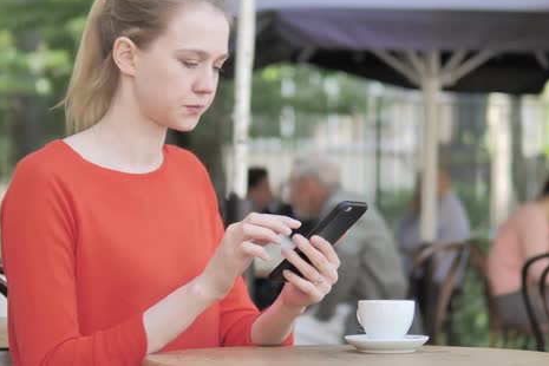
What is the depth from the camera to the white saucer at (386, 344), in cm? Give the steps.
Opposite edges: (345, 340), (428, 340)
Real size across the line of sight ≈ 15.0 cm
Size in the image = 428 - 345 = 83 px
Focal length ≈ 1410 px
Distance = focal length · real size / size in the image = 1410 · 15.0 / 83 = 254.8 cm
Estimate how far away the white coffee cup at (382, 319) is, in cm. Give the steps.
Opposite edges: (357, 319), (414, 319)
Real size across the line of sight ≈ 10.5 cm
Size in the image = 414 - 357 = 57 px
Distance = focal length · real size / size in the image = 1410 · 10.5 / 57 = 259.7 cm
